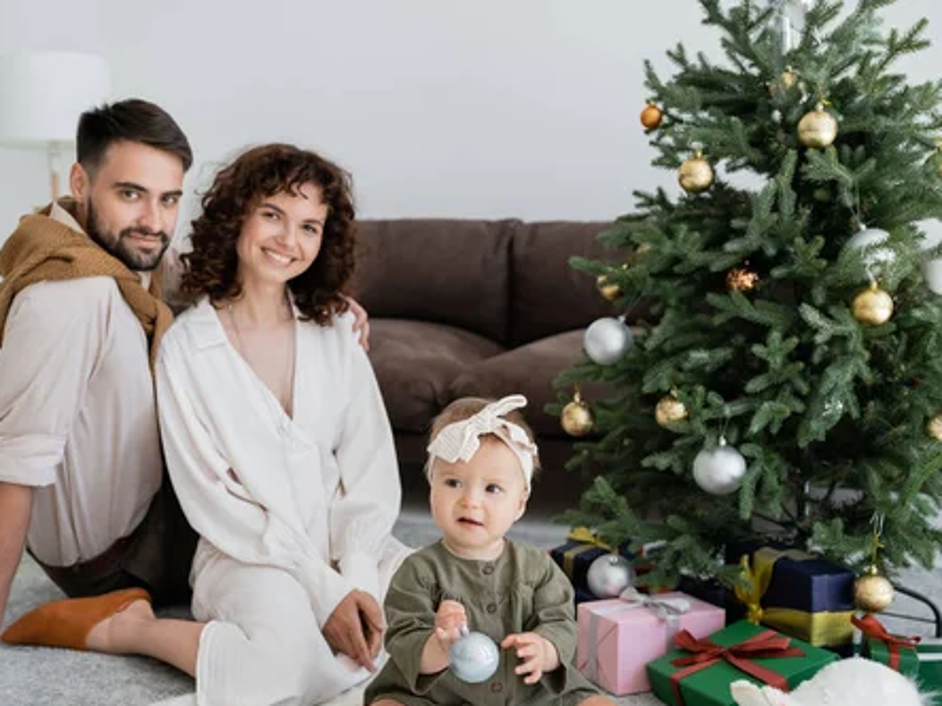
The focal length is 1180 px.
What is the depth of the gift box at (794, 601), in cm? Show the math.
Edges: (733, 592), (854, 628)
Actual size ≈ 24.2 cm
Size in the image = sqrt((854 - 733)^2 + (628 - 592)^2) = 126 px
Depth = focal length * actual size / size in the image = 1180 * 24.2 / 126 = 226.6 cm
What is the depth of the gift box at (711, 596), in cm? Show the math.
Edges: (684, 575), (741, 619)
Actual size ≈ 14.8 cm
Size in the image = sqrt((741 - 684)^2 + (619 - 575)^2) = 72 px
Depth = focal length * actual size / size in the image = 1180 * 14.8 / 72 = 242.6 cm
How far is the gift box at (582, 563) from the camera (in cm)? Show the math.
Edges: (570, 530), (615, 595)
Actual size ≈ 17.0 cm
Size in the image = sqrt((615 - 570)^2 + (595 - 530)^2) = 79 px
Depth = focal length * actual size / size in the image = 1180 * 17.0 / 79 = 253.9 cm
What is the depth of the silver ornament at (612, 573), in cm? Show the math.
Edges: (586, 576), (633, 576)
Actual size ≈ 9.6 cm
Size in the image = 633 - 586 = 47 px
Depth = focal length * actual size / size in the image = 1180 * 9.6 / 47 = 241.0 cm
